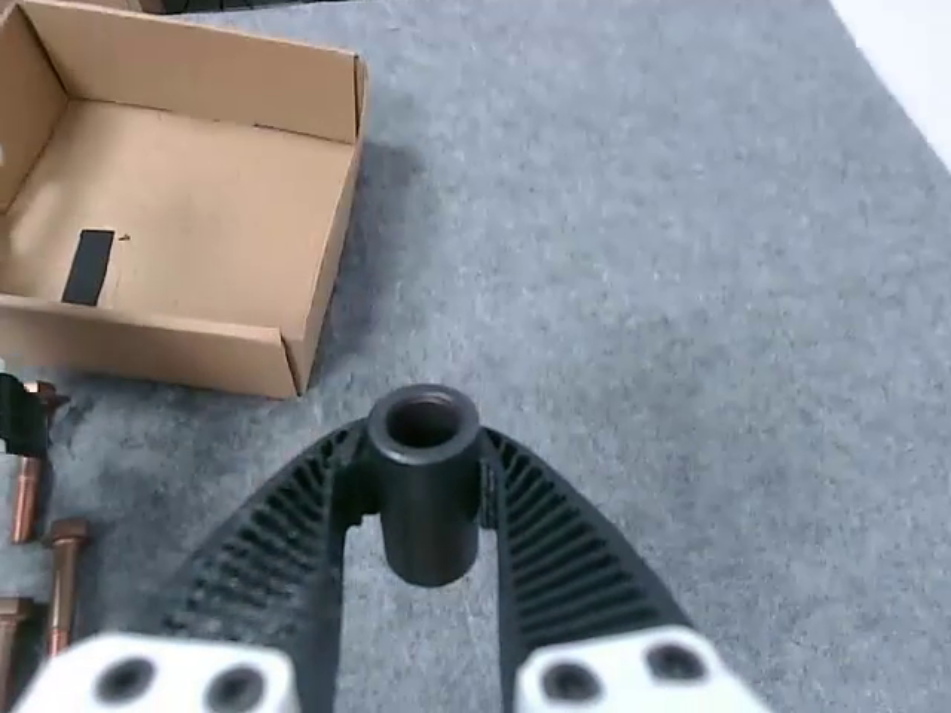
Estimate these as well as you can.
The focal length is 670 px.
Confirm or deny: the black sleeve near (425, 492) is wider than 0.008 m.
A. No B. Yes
B. Yes
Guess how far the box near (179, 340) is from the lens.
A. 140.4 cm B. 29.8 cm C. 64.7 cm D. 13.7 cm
B. 29.8 cm
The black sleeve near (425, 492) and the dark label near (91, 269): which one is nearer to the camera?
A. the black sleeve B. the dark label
A. the black sleeve
